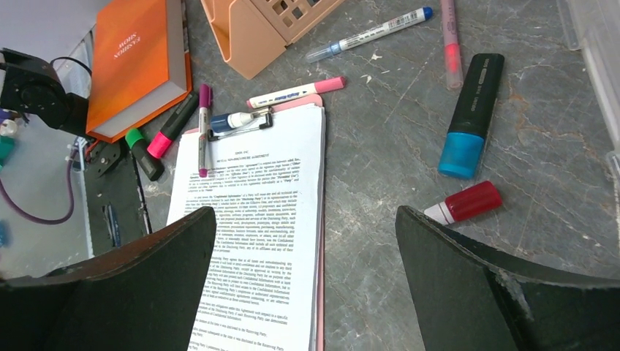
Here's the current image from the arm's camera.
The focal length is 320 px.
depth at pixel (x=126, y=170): 0.48 m.
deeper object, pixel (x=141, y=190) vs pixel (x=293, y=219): Pixel (x=141, y=190).
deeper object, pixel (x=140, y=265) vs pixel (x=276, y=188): Pixel (x=276, y=188).
